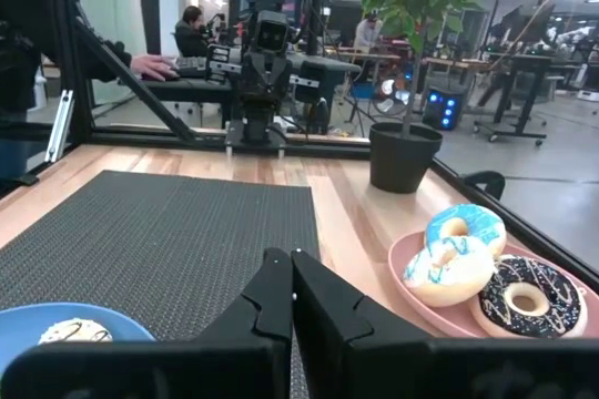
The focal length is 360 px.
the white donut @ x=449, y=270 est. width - 8 centimetres
